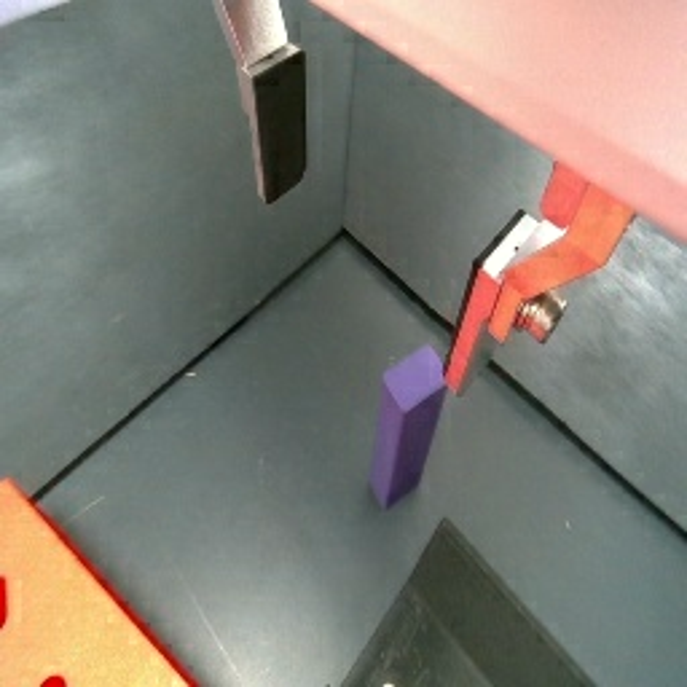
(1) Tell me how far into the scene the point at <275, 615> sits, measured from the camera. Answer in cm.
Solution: Close to 26cm.
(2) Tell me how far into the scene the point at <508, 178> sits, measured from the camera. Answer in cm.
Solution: Close to 31cm.
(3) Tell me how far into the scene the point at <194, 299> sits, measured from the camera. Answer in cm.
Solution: Close to 34cm.
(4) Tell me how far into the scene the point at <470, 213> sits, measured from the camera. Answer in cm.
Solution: Close to 34cm.
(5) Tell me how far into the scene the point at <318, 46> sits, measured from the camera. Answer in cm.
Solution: Close to 38cm.
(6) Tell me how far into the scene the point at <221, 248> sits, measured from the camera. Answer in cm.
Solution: Close to 35cm.
